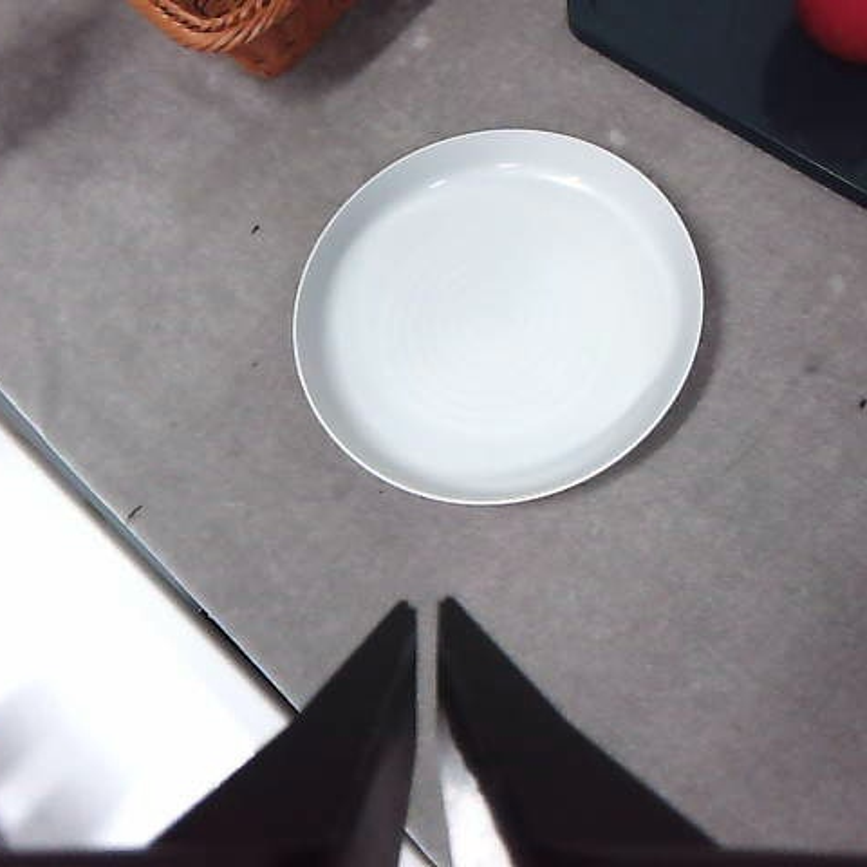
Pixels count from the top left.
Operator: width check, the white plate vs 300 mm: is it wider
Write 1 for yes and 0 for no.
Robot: 0
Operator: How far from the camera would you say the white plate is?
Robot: roughly 381 mm
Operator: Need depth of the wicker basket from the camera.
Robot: roughly 412 mm
